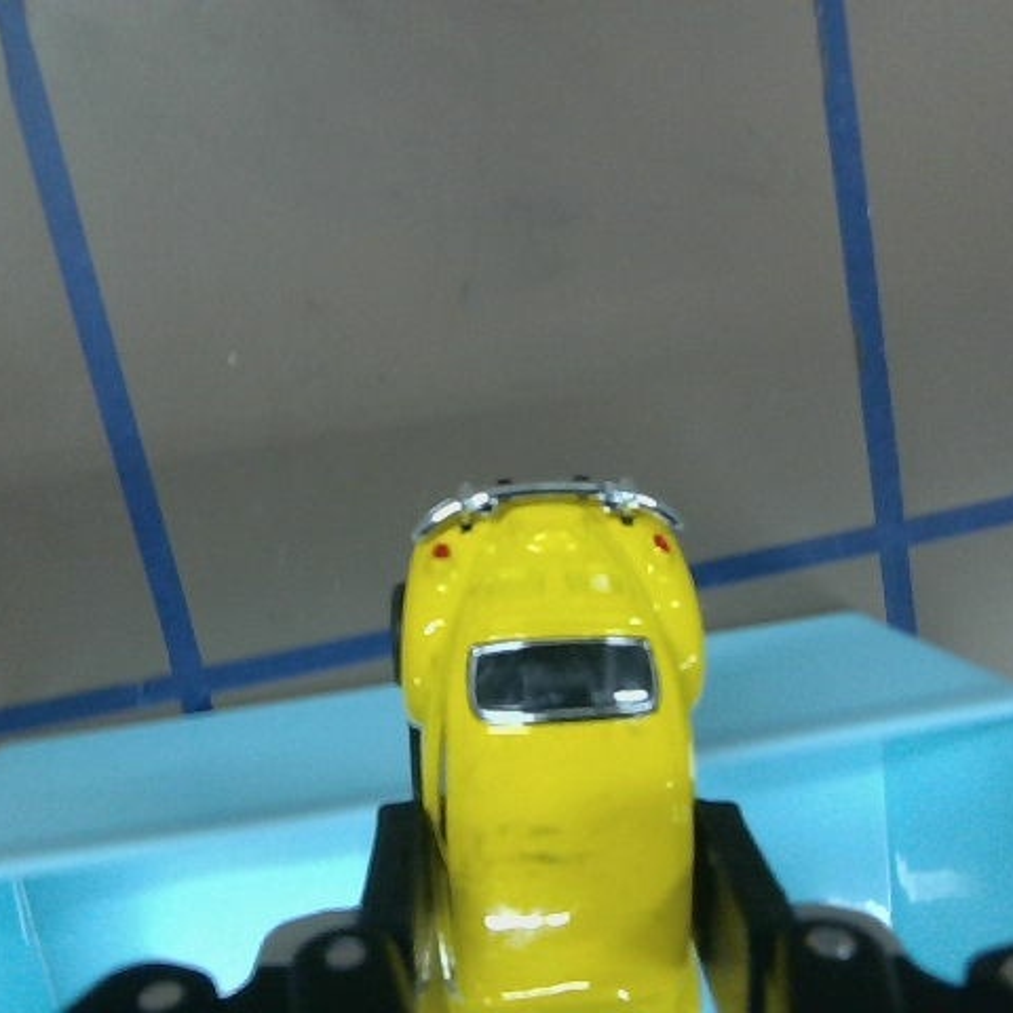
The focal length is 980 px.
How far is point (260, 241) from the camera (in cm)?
30.0
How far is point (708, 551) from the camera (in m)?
0.328
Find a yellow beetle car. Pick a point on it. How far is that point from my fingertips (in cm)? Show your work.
Where the fingertips would meet: pixel (557, 860), depth ≈ 16.0 cm
Yellow beetle car: pixel (545, 617), depth ≈ 14.0 cm
Forward = object depth - fingertip depth = 14.0 - 16.0 = -2.0 cm
Right of the fingertips ≈ -0.3 cm
Down from the fingertips ≈ -4.2 cm
Distance = √(forward² + right² + down²) = √((-2.0)² + (-0.3)² + (-4.2)²) = 4.7 cm
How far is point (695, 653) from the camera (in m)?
0.150
